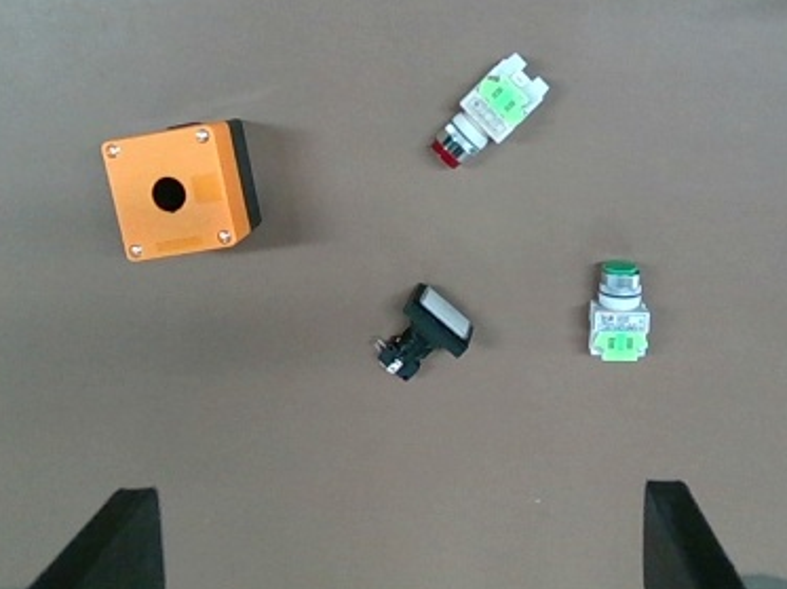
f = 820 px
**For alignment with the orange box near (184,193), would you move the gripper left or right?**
left

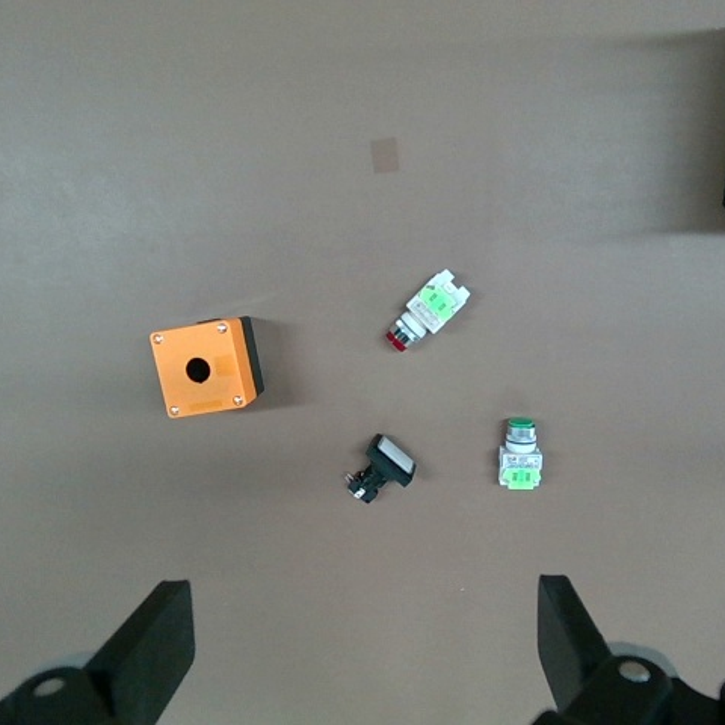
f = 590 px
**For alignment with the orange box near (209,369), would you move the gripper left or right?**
left

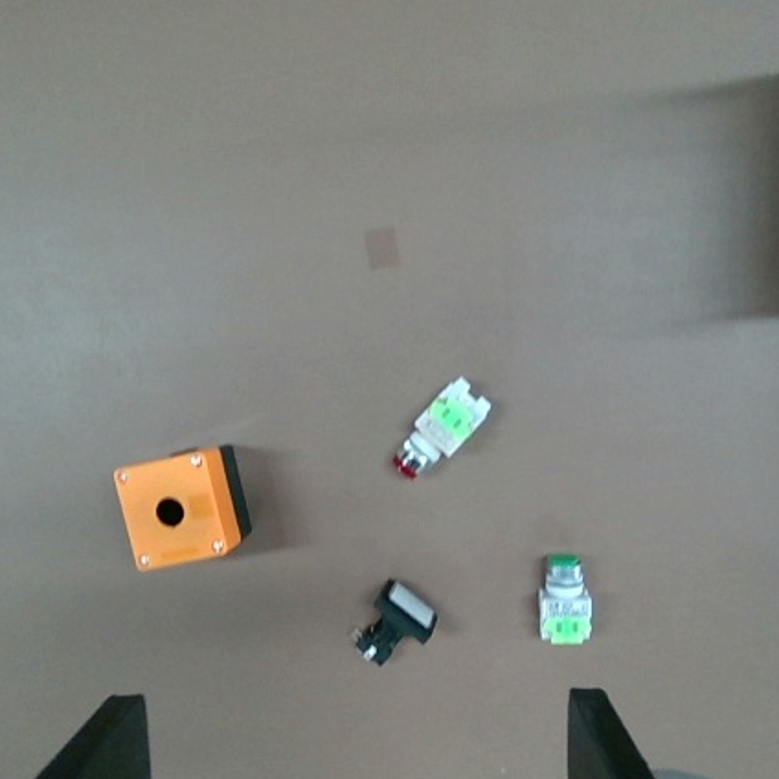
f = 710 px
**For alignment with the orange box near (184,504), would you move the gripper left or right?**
left

